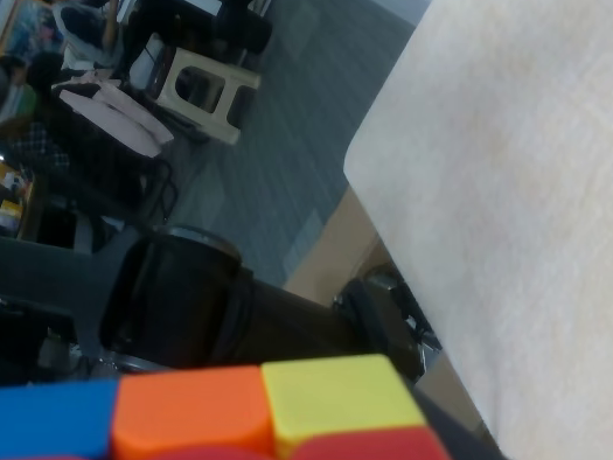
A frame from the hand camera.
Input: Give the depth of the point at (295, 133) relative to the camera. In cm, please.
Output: 246.4
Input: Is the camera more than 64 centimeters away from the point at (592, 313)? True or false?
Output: false
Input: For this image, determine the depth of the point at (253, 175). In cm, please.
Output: 273.4
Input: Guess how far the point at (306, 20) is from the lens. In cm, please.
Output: 272.1
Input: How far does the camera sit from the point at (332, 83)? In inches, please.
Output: 91.0
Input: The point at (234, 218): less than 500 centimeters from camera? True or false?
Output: true
